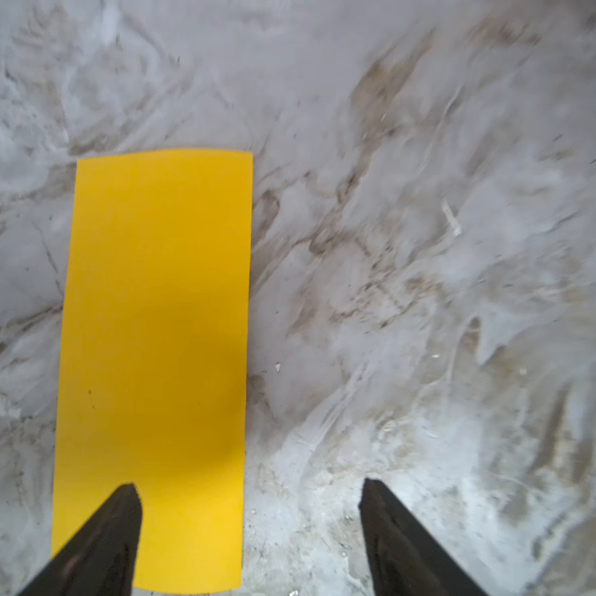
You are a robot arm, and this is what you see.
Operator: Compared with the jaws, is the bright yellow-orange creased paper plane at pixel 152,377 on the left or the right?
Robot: left
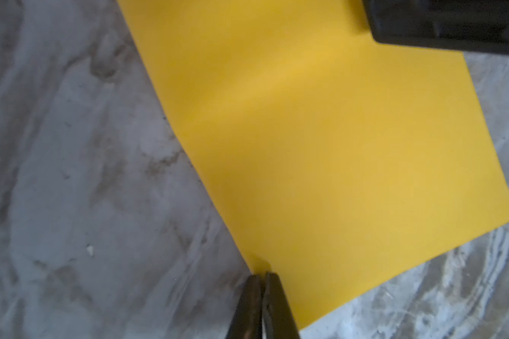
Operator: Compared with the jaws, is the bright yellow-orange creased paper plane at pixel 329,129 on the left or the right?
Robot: right
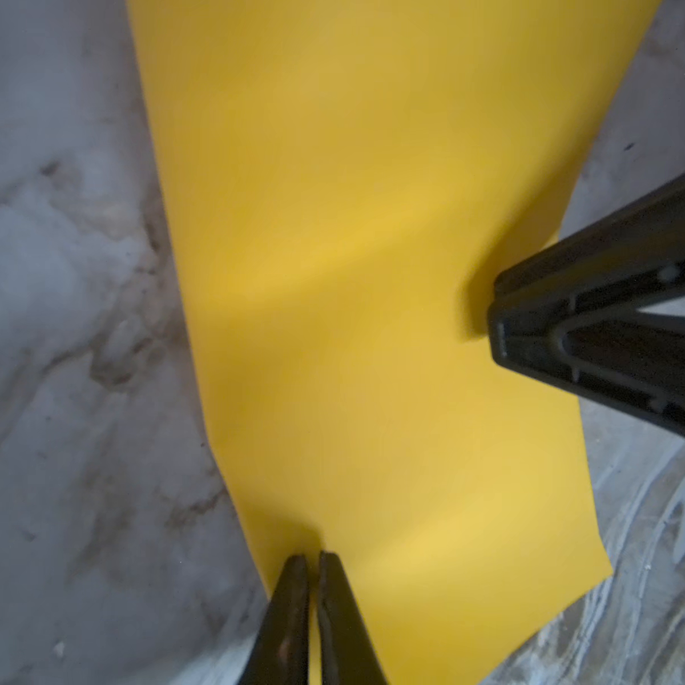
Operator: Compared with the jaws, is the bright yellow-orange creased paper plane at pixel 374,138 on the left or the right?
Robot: right
